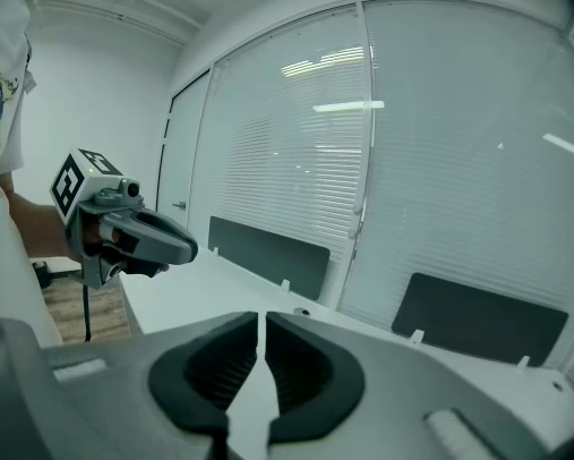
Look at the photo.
### How far is point (242, 231) located from point (213, 196) in millimetres?
~376 mm

### Tell me how far into the scene point (229, 378) sits, measured from the camera. Give it in millimetres.
~75 mm

### What's the distance from my viewpoint to point (242, 231) in millimetres?
~896 mm

